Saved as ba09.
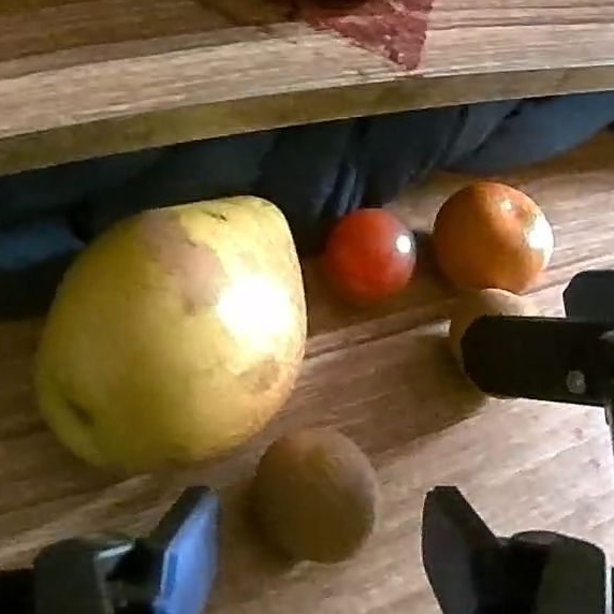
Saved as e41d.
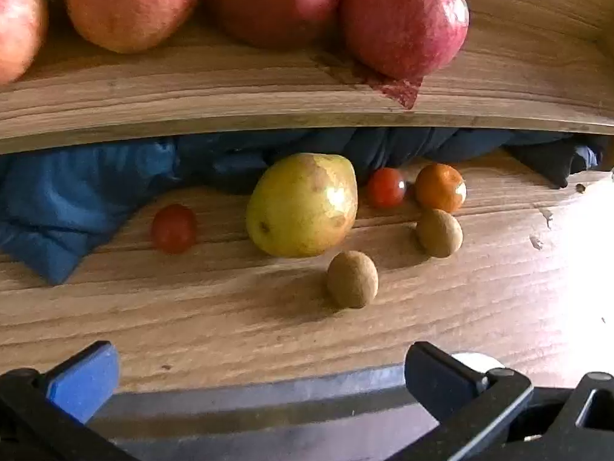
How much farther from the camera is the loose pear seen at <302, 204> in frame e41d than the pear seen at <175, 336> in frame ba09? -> 0.064 meters
